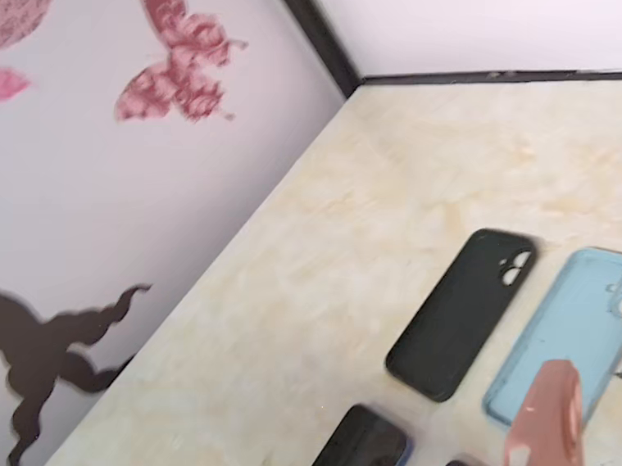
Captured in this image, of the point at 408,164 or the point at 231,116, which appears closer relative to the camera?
the point at 408,164

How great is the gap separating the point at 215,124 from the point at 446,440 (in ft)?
1.81

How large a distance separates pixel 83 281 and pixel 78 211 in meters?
0.08

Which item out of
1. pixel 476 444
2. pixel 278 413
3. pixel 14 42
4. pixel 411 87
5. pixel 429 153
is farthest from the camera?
pixel 411 87

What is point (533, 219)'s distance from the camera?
458 mm

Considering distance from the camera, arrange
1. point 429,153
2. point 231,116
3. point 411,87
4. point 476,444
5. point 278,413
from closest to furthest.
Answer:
1. point 476,444
2. point 278,413
3. point 429,153
4. point 411,87
5. point 231,116

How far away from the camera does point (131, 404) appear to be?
646mm

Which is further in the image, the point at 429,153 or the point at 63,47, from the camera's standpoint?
the point at 63,47

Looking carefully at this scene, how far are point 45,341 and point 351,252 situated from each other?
379mm

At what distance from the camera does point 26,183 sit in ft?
2.32

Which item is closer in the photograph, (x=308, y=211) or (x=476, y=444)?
(x=476, y=444)

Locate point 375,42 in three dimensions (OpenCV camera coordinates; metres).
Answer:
(0.099, -0.254, 0.808)

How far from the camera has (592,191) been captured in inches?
17.23

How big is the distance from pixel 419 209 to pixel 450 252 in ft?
0.27

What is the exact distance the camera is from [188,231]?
2.649 ft

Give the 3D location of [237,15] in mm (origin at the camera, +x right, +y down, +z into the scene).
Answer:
(-84, -270, 809)

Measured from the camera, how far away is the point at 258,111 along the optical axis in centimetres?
84.2

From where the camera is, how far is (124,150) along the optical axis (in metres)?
0.76

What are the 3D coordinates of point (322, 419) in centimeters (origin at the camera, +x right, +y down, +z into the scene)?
(1.2, 14.5, 46.3)

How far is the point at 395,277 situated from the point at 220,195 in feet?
1.21

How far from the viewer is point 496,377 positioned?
0.38 m

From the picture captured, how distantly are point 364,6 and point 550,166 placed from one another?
15.46 inches

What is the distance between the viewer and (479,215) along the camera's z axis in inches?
19.91
